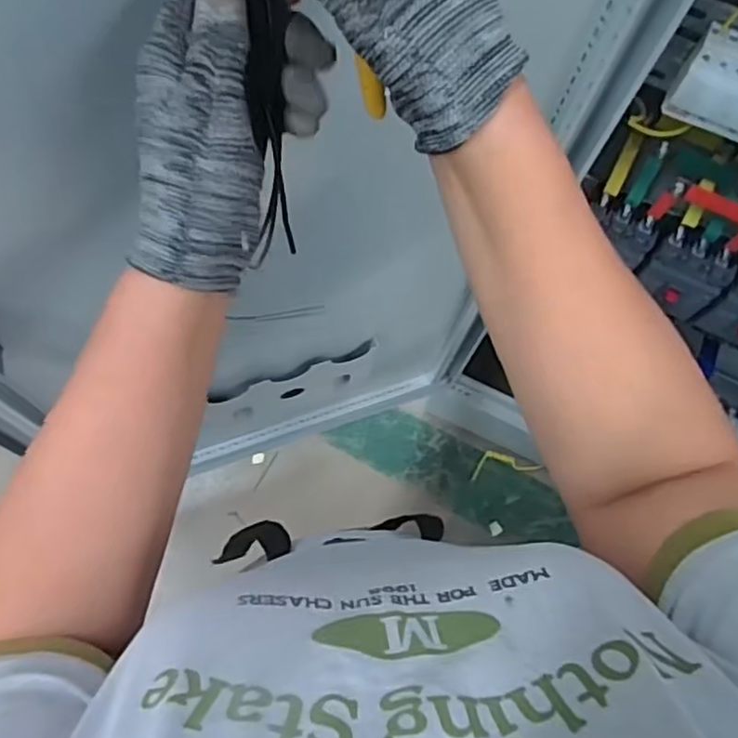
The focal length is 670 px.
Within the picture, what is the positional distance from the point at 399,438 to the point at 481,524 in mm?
244

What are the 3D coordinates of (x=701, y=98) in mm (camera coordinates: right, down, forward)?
(360, -297, 718)

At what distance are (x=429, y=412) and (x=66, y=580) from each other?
3.934ft

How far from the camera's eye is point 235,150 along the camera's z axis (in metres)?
0.271

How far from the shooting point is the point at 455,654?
0.799 ft

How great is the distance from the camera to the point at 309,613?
26.4cm

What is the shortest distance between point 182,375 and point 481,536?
1.158 meters

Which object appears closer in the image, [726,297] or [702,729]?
[702,729]

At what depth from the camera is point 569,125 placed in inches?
22.99

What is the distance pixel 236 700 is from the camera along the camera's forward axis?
0.733 ft

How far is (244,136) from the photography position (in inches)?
10.81

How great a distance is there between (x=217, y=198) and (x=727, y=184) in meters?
0.876

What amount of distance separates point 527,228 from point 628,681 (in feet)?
0.560

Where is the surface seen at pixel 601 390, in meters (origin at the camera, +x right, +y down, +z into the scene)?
(0.107, 0.008, 0.316)

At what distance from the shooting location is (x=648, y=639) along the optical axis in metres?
0.244

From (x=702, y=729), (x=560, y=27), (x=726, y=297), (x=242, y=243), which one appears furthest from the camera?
(x=726, y=297)

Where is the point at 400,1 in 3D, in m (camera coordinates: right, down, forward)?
(0.011, -0.135, 0.233)

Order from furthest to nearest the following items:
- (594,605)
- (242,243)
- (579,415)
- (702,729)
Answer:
1. (579,415)
2. (242,243)
3. (594,605)
4. (702,729)

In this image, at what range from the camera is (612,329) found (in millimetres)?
302

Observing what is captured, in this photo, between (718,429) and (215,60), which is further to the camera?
(718,429)

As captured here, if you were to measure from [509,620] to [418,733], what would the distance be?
0.059 metres

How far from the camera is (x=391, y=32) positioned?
23.8 cm

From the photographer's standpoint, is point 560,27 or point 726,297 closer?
point 560,27
